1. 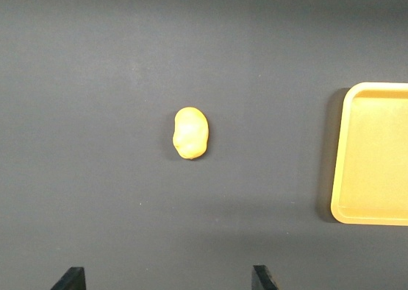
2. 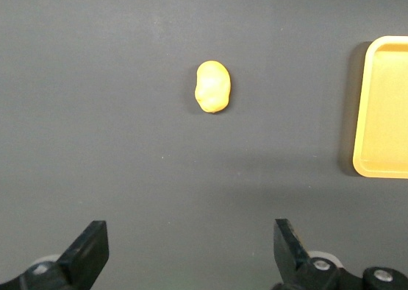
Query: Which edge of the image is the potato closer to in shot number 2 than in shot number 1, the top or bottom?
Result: top
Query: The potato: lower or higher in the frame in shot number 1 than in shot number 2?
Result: lower
